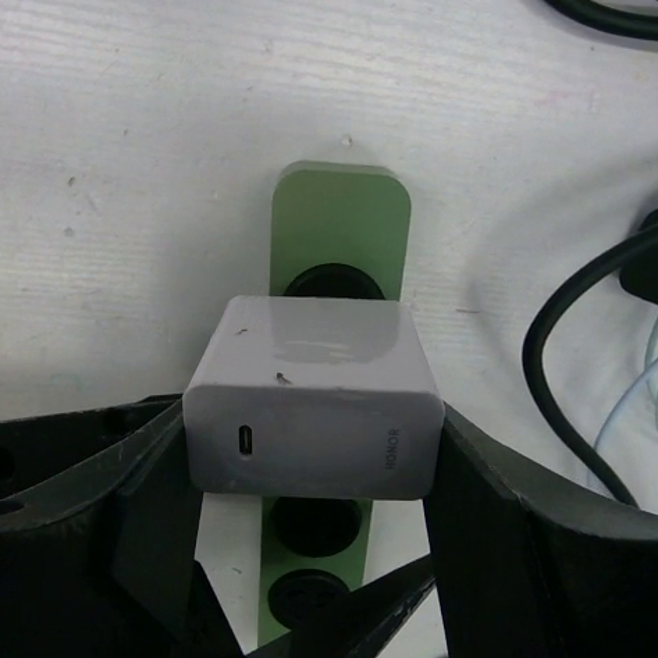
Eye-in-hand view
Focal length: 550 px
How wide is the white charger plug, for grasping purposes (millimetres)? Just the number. 54
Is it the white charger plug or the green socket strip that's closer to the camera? white charger plug
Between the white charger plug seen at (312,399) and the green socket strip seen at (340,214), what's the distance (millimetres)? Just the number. 84
